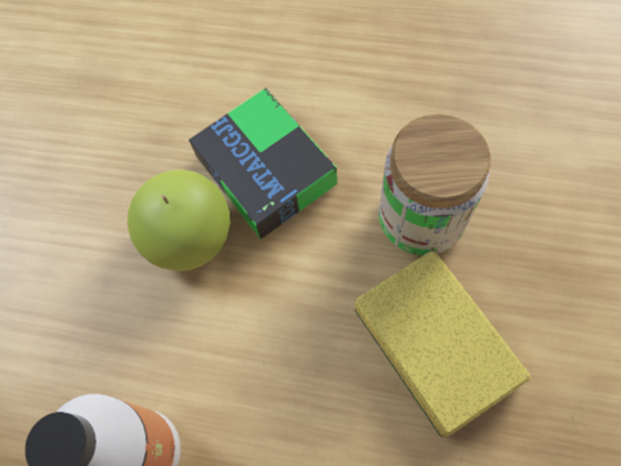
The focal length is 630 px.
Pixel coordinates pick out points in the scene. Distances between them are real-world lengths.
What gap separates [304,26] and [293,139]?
133 mm

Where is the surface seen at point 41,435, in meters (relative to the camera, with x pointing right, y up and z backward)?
(-0.129, -0.097, -0.300)

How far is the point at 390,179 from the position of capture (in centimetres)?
39.5

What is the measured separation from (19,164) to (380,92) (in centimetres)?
30.4

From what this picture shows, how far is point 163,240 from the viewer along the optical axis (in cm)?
41.4

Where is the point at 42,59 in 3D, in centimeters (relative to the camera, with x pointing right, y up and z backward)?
(-23.8, 15.4, -54.3)

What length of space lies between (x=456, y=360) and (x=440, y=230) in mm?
84

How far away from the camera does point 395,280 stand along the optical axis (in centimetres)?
43.2

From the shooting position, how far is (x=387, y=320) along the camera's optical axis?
0.423 metres

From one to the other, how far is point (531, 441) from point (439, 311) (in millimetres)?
100

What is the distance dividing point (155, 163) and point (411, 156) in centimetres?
22.3

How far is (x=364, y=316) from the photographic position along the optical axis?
428mm

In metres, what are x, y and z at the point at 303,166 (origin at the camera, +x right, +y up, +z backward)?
(-0.005, 0.049, -0.460)

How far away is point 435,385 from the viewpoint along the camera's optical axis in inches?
16.05

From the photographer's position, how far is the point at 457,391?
1.332 ft

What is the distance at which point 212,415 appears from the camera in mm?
432

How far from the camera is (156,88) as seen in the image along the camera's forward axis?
52.6cm
